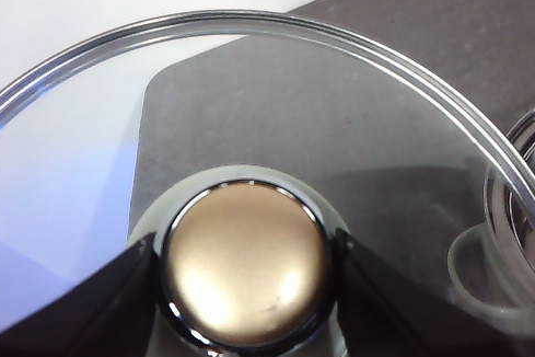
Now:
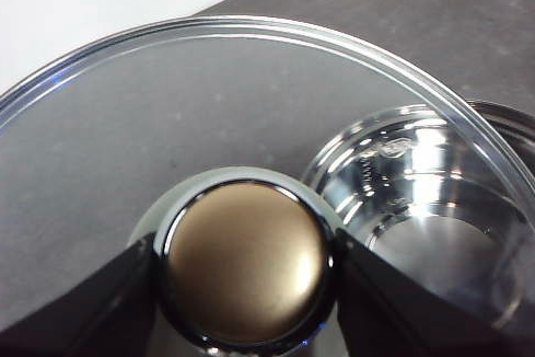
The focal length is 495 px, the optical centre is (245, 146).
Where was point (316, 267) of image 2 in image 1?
moved
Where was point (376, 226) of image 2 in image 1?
out of view
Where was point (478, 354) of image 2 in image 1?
on the gripper
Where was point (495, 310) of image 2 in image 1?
out of view
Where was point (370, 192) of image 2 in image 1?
out of view
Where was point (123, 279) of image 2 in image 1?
on the gripper
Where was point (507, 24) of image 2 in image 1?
out of view
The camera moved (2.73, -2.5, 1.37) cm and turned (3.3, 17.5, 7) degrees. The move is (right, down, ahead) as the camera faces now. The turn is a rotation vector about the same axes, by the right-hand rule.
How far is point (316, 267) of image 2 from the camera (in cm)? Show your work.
Match in image 1: it moved, so can't triangulate
Depth by eye ≈ 11.2 cm
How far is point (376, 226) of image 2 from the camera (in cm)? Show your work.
Match in image 1: out of view, so can't triangulate
Depth by eye ≈ 47.0 cm
